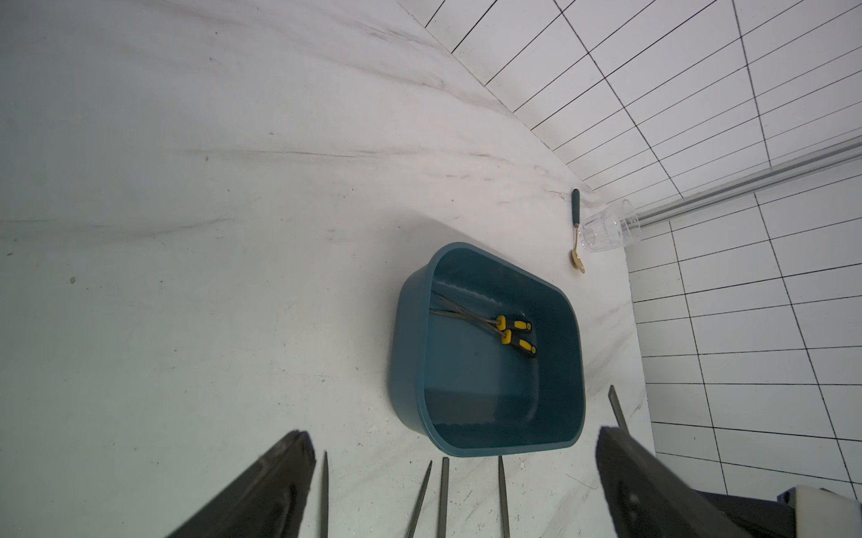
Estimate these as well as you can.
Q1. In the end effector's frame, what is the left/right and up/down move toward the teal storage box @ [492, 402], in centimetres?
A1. The sideways and vertical offset from the gripper's axis to the teal storage box @ [492, 402] is 5.6 centimetres to the right and 19.7 centimetres down.

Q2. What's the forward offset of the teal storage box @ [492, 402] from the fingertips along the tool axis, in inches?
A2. Measured along the approach axis, the fingertips are short of the teal storage box @ [492, 402] by 7.3 inches.

